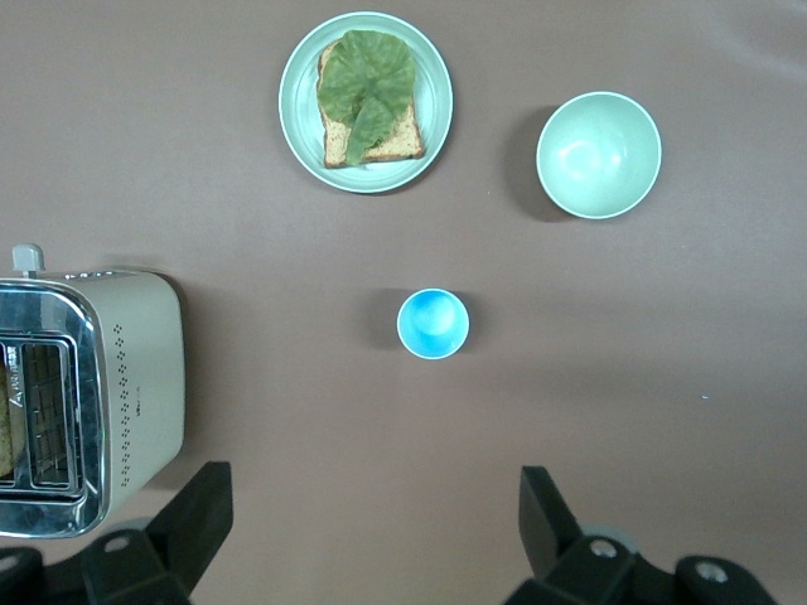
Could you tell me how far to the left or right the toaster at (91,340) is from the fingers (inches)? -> 10.9 to the left
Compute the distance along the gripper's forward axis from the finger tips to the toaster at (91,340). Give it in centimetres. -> 27.7
